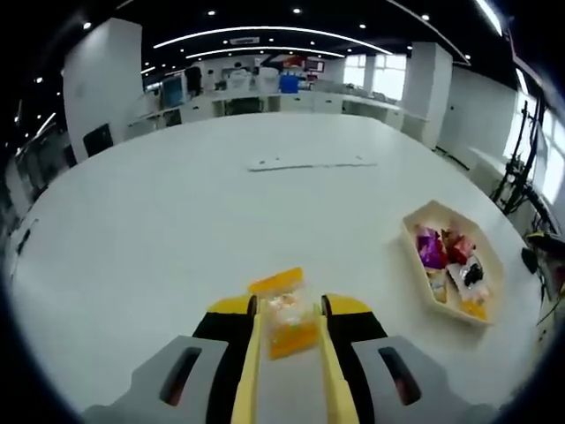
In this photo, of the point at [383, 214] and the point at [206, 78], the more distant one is the point at [206, 78].
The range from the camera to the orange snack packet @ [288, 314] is 134 millimetres.
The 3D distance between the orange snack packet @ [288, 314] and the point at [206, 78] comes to 6864 millimetres.
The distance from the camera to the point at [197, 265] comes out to 186 millimetres.
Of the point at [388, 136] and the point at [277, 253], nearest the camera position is the point at [277, 253].
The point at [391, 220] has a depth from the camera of 253 millimetres.
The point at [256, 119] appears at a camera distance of 696 millimetres.
